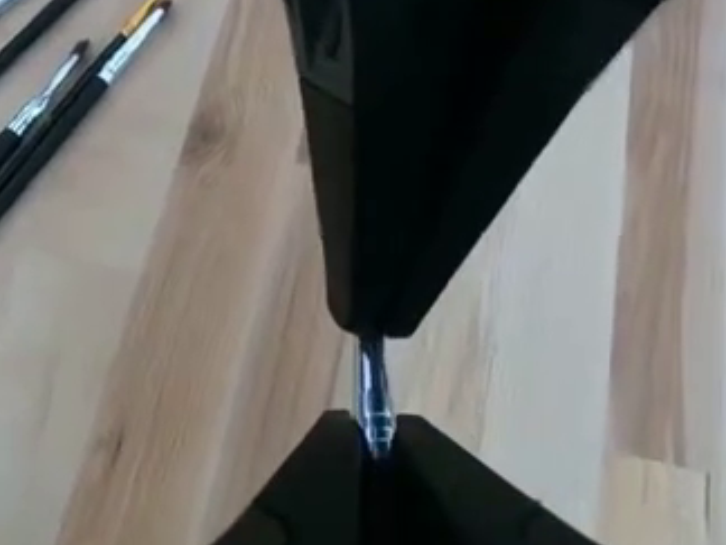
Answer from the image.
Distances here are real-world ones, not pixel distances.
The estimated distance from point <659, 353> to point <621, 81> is 4.8 inches.
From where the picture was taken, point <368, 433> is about 3.8 inches away.
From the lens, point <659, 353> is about 11.0 inches away.
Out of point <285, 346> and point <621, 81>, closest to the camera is point <285, 346>.
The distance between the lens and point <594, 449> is 10.3 inches.
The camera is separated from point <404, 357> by 10.3 inches.
